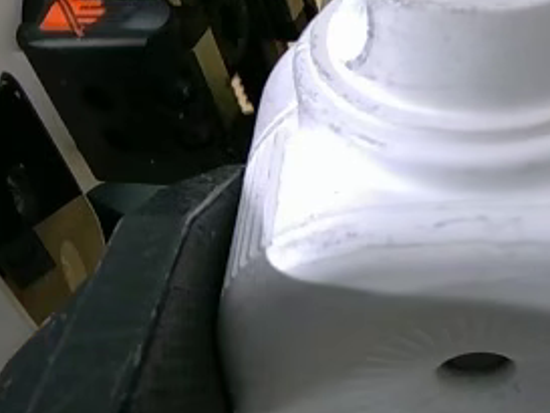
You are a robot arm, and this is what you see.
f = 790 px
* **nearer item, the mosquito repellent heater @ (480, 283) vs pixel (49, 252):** mosquito repellent heater @ (480, 283)
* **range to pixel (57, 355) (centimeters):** 7
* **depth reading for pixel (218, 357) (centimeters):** 8
